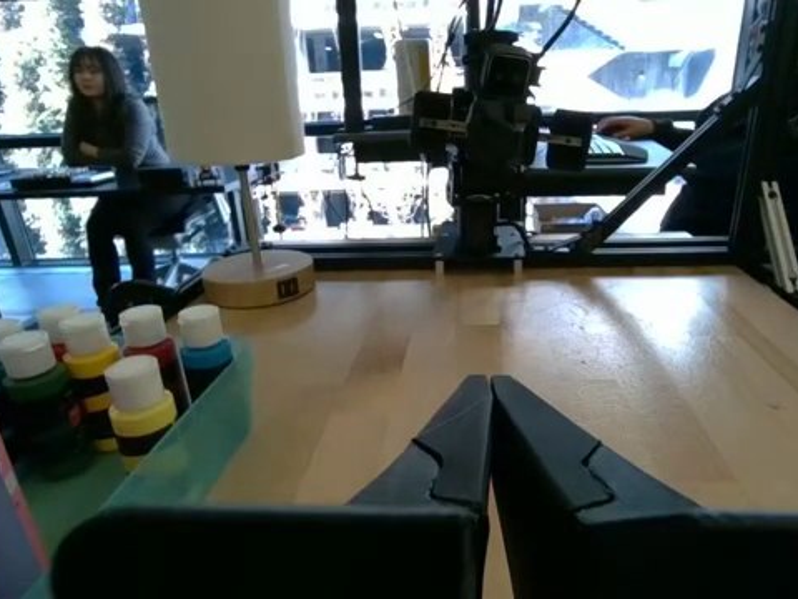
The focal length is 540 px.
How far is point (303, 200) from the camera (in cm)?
314.4
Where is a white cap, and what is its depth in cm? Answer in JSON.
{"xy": [133, 375], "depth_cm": 29.4}
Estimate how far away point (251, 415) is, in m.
0.415
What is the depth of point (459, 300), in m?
0.650
